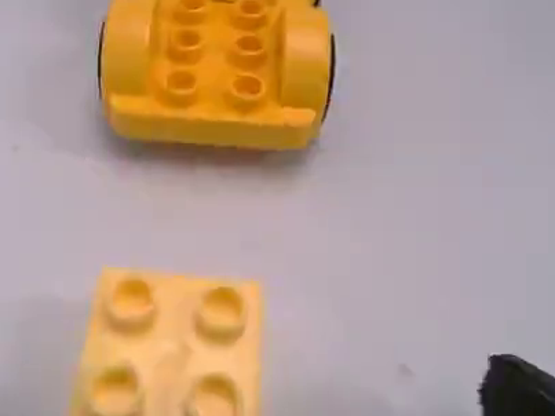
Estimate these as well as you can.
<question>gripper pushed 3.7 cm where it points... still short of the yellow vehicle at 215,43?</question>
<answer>Yes.</answer>
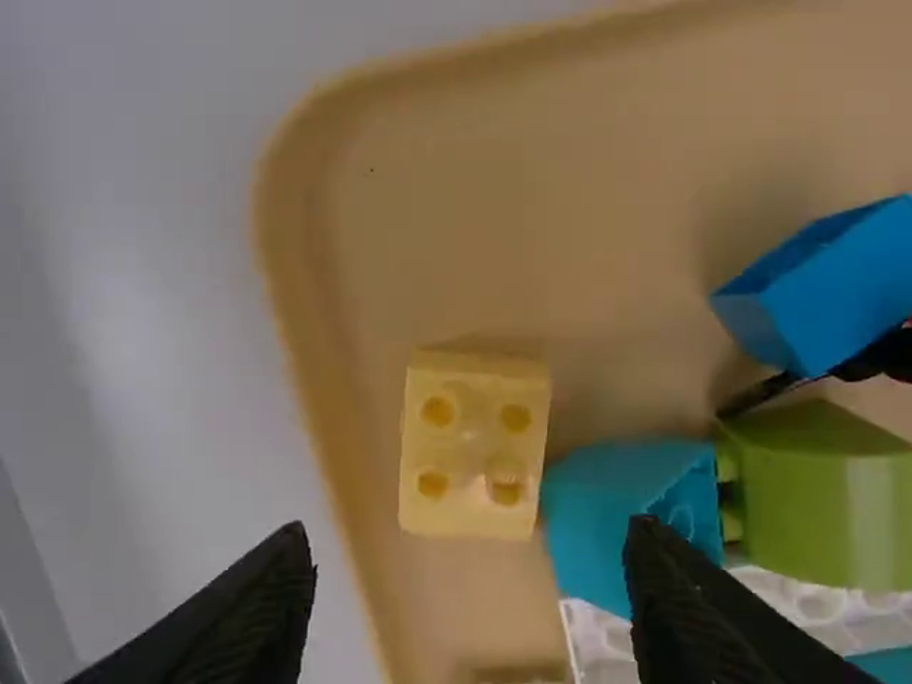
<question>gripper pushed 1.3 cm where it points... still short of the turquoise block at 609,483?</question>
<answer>Yes.</answer>
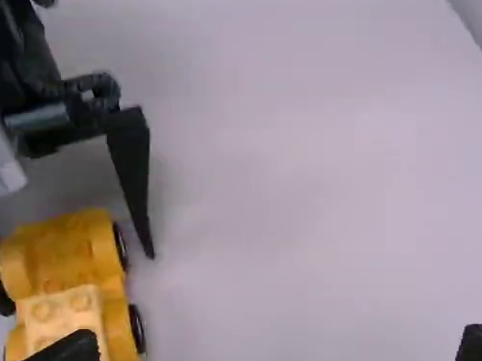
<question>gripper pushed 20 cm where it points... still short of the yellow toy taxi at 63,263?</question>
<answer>No.</answer>
